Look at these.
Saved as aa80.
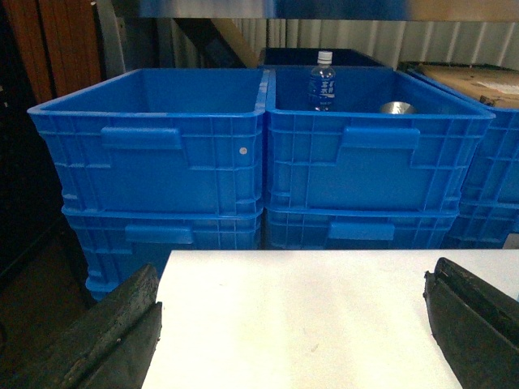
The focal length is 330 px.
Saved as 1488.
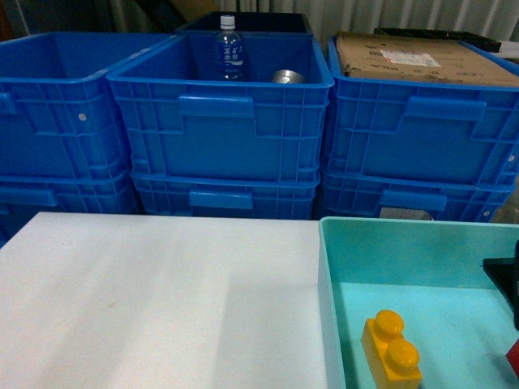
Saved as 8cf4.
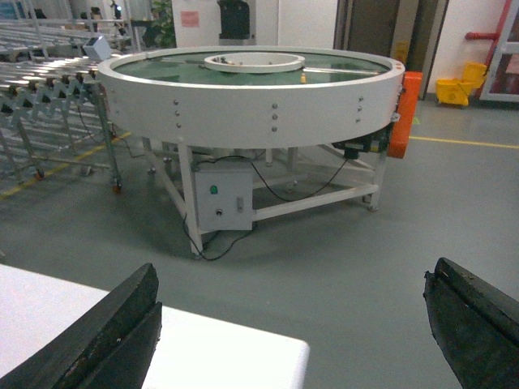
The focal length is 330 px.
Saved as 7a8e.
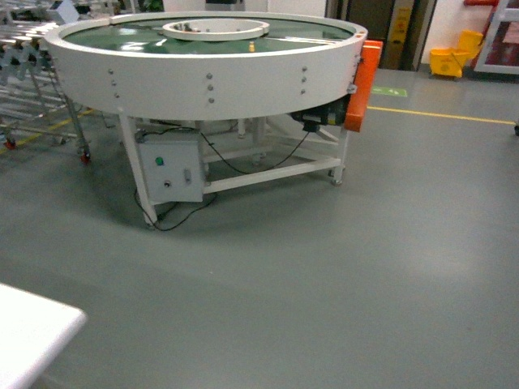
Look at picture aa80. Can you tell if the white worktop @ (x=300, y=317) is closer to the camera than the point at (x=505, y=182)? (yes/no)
yes
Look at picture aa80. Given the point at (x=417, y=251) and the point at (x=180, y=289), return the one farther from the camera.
the point at (x=417, y=251)
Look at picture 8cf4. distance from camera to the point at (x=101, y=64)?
about 159.9 cm
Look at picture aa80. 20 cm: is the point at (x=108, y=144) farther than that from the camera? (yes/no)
yes
